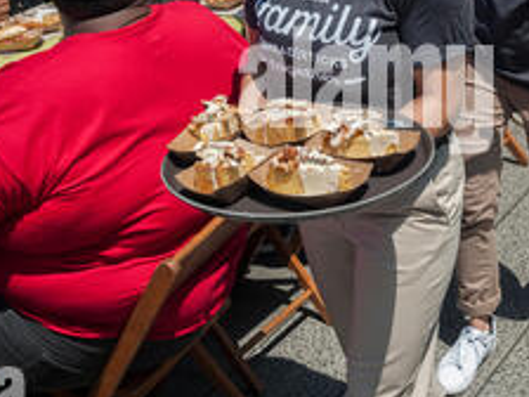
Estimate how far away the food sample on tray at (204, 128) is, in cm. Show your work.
Edge pixels: (167, 146), (238, 115)
Actual size ≈ 17.5 cm
Apparent size = √((238 - 167)² + (146 - 115)²) = 77 px
Focal length ≈ 930 px
Distance from the camera = focal length · actual size / apparent size = 930 · 17.5 / 77 = 211.4 cm
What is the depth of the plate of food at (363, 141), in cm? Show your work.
Edge pixels: (326, 119), (414, 153)
Actual size ≈ 19.6 cm
Apparent size = √((414 - 326)² + (153 - 119)²) = 94 px
Distance from the camera = focal length · actual size / apparent size = 930 · 19.6 / 94 = 193.9 cm
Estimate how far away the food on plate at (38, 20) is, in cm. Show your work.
Edge pixels: (10, 22), (57, 9)
Actual size ≈ 18.9 cm
Apparent size = √((57 - 10)² + (22 - 9)²) = 49 px
Distance from the camera = focal length · actual size / apparent size = 930 · 18.9 / 49 = 358.7 cm
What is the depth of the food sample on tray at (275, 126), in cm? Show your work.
Edge pixels: (241, 129), (318, 116)
Actual size ≈ 17.2 cm
Apparent size = √((318 - 241)² + (129 - 116)²) = 78 px
Distance from the camera = focal length · actual size / apparent size = 930 · 17.2 / 78 = 205.1 cm
